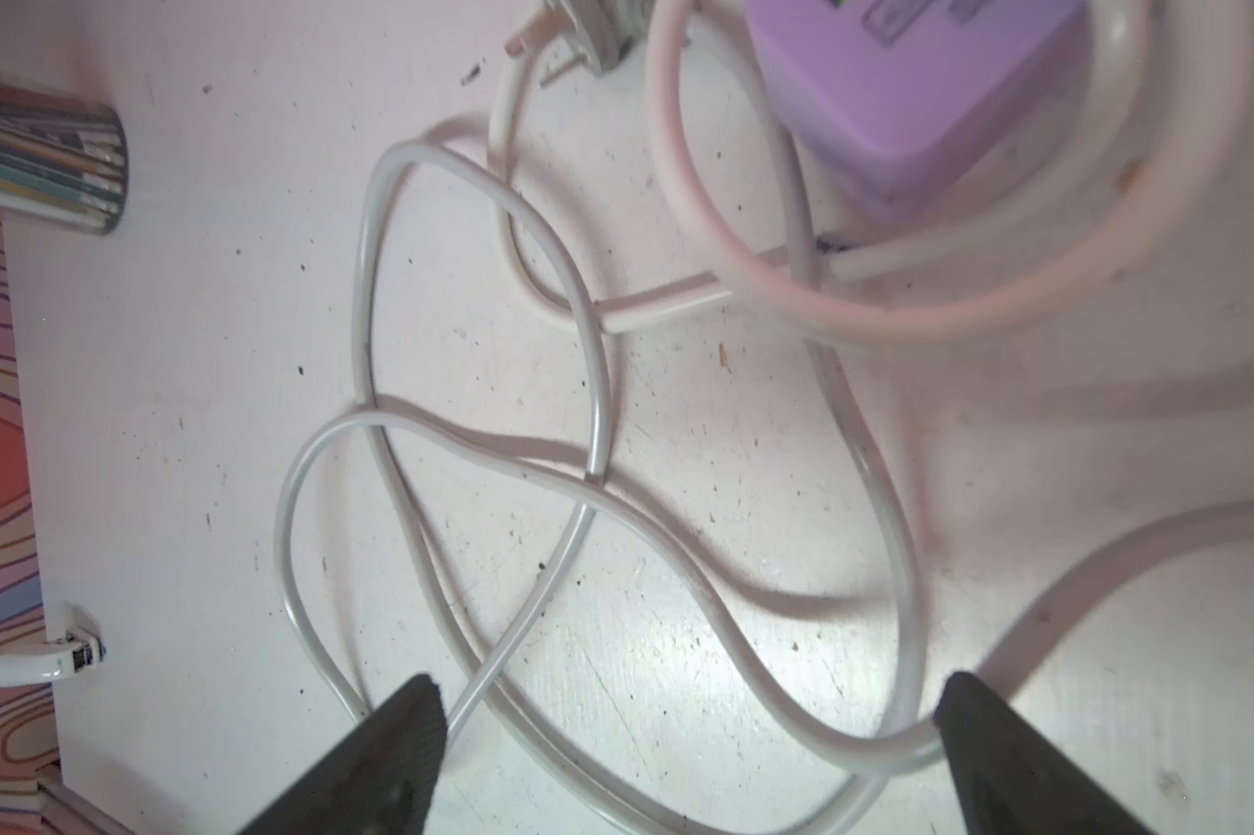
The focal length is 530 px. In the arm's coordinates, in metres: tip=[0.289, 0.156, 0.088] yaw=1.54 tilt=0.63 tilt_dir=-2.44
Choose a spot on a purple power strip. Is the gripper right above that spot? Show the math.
Purple power strip: pixel (914, 56)
Spot straight below the gripper: (799, 578)
Gap right in the image ≈ 0.036 m
Gap up in the image ≈ 0.106 m
Image right, in the arm's axes = (cos(yaw), sin(yaw)) = (cos(1.54), sin(1.54)) = (0.031, 1.000)
Image up, in the arm's axes = (-sin(yaw), cos(yaw)) = (-1.000, 0.031)
Move = gap right * image right + gap up * image up = 0.036 * (0.031, 1.000) + 0.106 * (-1.000, 0.031) = (-0.105, 0.039) m
Target = tip + move = (0.289, 0.156) + (-0.105, 0.039) = (0.184, 0.195) m
Length of the move = sqrt((-0.105)^2 + 0.039^2) = 0.112 m
Lined up (within 0.02 m)? 0.112 >= 0.02, so no
